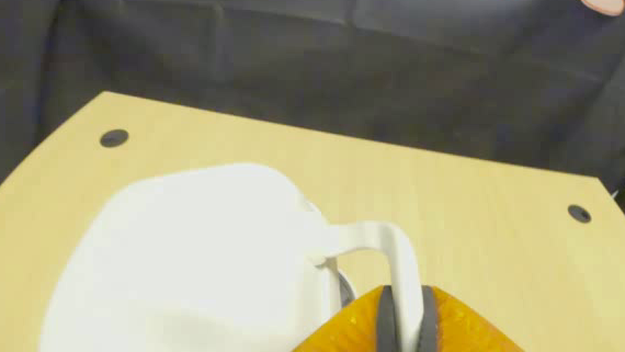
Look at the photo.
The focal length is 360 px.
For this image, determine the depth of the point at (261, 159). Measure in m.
0.637 m
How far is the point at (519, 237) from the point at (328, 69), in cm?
60.0 cm
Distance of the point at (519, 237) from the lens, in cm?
52.0 cm
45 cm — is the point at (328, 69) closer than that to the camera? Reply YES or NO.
NO
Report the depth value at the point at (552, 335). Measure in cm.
36.0 cm
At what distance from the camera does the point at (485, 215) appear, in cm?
56.4 cm
